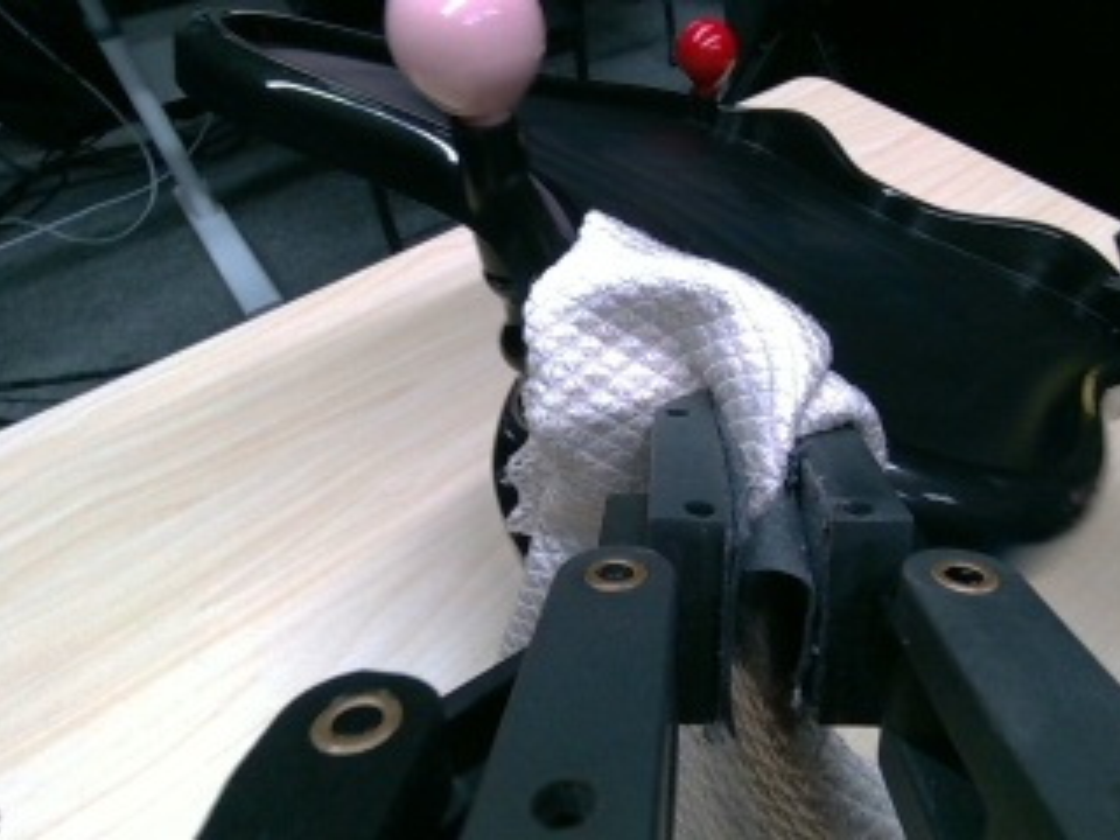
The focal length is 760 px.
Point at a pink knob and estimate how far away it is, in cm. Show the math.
Position in the image: (467, 50)
Edges: (397, 63), (540, 63)
Size in the image = 540 − 397 = 143 px
Physical size ≈ 2.9 cm
Distance from the camera = focal length × physical size ÷ size in the image = 760 × 2.9 ÷ 143 = 15.4 cm
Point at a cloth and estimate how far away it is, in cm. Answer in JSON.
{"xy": [666, 358], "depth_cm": 11.7}
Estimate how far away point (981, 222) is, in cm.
33.7
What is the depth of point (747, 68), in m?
1.528
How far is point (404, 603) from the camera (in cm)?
34.3
